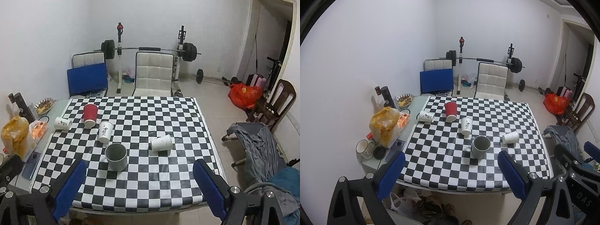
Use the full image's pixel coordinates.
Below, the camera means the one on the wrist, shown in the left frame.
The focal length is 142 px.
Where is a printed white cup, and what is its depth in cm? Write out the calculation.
Pixel: (105, 131)
Edges: (102, 142), (107, 121)
Size in the image = √((107 - 102)² + (142 - 121)²) = 22 px
Actual size ≈ 10.9 cm
Distance = focal length × actual size / size in the image = 142 × 10.9 / 22 = 70.4 cm
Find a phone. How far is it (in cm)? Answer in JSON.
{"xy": [31, 166], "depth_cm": 55.2}
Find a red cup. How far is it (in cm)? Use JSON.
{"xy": [90, 115], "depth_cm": 74.2}
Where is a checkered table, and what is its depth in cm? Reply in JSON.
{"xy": [140, 190], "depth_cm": 52.7}
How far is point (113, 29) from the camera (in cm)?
202.6
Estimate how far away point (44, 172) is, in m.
0.54
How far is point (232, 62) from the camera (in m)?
2.45
